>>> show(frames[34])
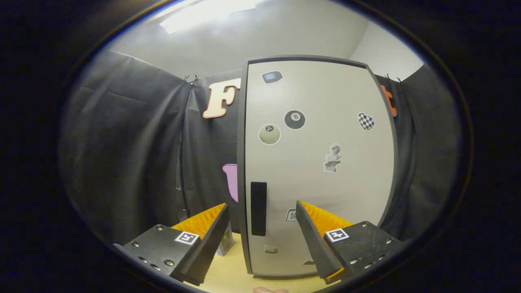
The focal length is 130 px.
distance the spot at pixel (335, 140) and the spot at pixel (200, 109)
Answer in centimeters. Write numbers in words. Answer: ninety centimetres
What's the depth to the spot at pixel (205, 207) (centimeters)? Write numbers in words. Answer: seventy-one centimetres
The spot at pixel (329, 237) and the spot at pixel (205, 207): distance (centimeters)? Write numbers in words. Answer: eighty-two centimetres
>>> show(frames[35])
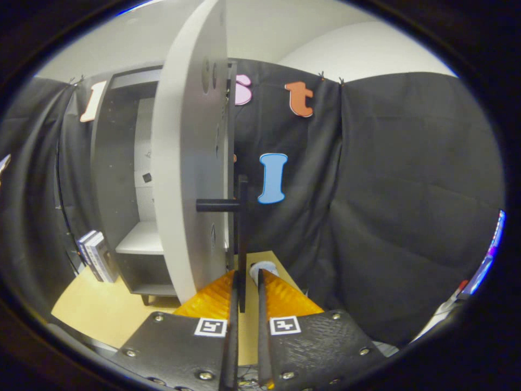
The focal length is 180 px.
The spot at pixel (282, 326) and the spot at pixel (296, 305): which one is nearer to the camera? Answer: the spot at pixel (282, 326)
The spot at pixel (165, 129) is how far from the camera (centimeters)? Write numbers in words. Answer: seven centimetres
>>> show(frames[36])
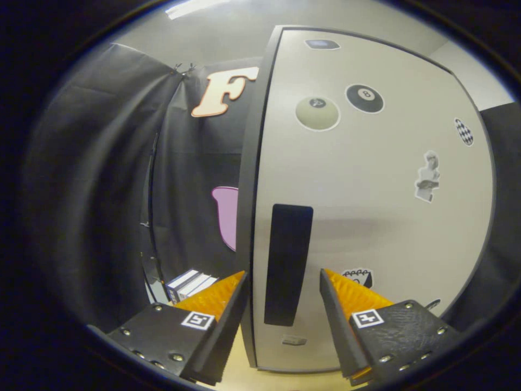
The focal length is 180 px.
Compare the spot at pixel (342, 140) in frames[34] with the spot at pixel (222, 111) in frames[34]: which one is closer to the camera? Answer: the spot at pixel (342, 140) in frames[34]
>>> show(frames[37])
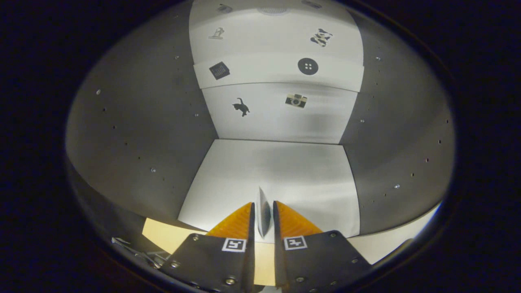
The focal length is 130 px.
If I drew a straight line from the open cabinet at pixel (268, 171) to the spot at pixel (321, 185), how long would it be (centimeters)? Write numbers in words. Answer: twelve centimetres
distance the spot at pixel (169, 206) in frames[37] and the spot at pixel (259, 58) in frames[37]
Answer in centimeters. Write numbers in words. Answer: thirty-eight centimetres
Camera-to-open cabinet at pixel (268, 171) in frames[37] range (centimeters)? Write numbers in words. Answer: twenty-nine centimetres
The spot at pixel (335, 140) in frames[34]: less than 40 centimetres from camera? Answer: yes
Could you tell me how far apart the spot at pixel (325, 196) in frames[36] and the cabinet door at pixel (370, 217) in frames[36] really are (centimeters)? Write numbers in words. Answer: four centimetres
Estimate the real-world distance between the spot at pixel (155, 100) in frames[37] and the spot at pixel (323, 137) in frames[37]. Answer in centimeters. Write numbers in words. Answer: forty centimetres
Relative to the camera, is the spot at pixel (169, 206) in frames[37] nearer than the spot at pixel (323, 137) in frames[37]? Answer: yes
